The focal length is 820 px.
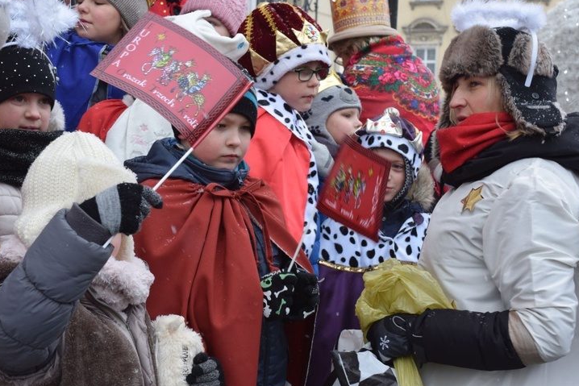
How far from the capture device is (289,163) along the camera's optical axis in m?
4.25

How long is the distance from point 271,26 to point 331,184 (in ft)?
3.69

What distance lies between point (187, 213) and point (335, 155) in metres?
1.63

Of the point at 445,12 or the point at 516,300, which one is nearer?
the point at 516,300

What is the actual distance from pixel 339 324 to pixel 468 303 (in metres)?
1.33

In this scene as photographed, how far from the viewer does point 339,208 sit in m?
4.01

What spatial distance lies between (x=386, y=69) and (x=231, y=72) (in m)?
2.71

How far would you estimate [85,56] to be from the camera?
4614mm

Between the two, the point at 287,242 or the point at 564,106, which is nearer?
the point at 287,242

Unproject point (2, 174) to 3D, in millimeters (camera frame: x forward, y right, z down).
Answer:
(3300, -1160, -75)

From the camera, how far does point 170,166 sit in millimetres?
3464

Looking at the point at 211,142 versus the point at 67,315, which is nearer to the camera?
the point at 67,315

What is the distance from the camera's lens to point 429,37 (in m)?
26.7

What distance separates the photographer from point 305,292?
3425 mm

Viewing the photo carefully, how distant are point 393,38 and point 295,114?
1788mm

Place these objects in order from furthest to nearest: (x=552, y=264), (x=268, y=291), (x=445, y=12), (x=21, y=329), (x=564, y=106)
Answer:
(x=445, y=12) → (x=564, y=106) → (x=268, y=291) → (x=552, y=264) → (x=21, y=329)

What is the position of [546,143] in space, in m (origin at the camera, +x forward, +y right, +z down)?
(3.09, 0.97, -0.19)

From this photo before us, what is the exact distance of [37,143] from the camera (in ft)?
11.2

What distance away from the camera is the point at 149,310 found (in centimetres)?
329

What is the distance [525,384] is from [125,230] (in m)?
1.60

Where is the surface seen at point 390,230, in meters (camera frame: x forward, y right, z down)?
(4.59, 0.57, 0.21)

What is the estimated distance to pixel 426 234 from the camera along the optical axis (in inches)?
132

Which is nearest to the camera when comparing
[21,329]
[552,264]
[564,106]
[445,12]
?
[21,329]
